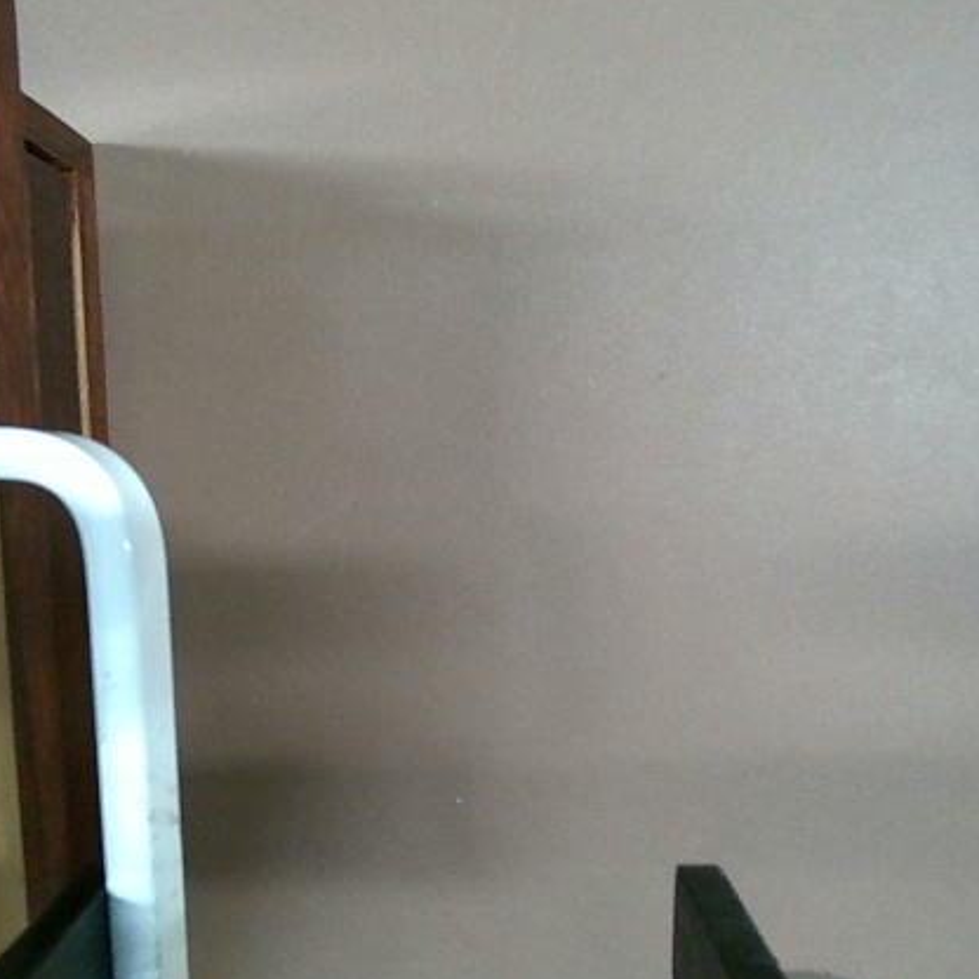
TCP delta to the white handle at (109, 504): 39 millimeters left; 74 millimeters up; 32 millimeters back
